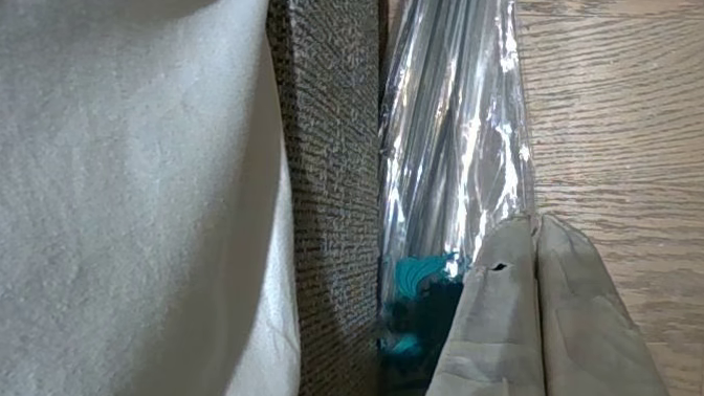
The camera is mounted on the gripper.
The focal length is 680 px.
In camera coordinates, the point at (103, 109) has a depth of 0.142 m.
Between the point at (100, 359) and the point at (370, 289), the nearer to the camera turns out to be the point at (100, 359).
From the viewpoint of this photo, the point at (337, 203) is 0.321 m away.
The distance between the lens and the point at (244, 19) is 0.209 m.
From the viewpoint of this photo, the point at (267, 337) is 0.209 m away.
